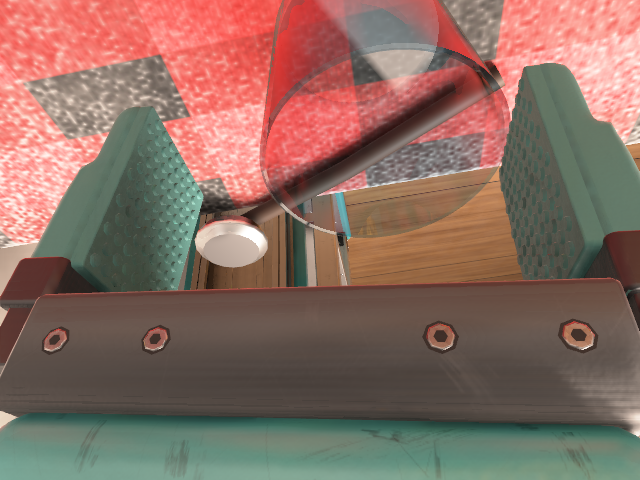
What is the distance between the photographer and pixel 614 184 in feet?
0.26

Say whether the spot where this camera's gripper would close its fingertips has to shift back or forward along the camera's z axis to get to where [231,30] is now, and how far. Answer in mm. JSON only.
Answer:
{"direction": "forward", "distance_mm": 84}

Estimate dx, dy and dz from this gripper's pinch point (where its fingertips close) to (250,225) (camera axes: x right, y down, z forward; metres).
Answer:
(-0.050, 0.019, 0.167)

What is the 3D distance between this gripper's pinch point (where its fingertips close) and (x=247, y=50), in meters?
0.12

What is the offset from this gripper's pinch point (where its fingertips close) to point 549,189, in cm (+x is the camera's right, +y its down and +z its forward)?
(4.3, 1.8, -3.7)

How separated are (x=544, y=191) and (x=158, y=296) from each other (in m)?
0.08

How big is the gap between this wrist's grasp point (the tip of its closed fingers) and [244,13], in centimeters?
11.6

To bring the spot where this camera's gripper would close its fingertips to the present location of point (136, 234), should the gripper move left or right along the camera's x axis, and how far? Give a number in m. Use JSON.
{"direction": "left", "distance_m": 0.050}

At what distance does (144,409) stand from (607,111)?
29.6 cm

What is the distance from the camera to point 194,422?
63mm

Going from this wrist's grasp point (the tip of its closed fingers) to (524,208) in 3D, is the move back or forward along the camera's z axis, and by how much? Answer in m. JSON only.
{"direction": "back", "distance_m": 0.019}

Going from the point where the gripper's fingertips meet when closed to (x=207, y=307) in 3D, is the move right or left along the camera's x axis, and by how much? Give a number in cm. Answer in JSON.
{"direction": "left", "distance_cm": 2.2}

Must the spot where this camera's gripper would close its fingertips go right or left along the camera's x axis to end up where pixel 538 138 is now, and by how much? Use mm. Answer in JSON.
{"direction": "right", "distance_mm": 43}

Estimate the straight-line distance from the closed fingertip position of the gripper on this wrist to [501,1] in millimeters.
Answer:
142

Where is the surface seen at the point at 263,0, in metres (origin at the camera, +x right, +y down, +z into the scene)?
(-0.026, -0.109, 0.202)

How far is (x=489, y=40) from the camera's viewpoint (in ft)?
0.73

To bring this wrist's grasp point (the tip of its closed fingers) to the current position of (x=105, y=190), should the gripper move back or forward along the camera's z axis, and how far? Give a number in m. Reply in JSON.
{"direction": "back", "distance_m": 0.025}

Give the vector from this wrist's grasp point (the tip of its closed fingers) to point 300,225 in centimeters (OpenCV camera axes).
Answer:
(-4.0, 0.1, 69.5)

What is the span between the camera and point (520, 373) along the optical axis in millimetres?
58

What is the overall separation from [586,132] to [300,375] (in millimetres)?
74
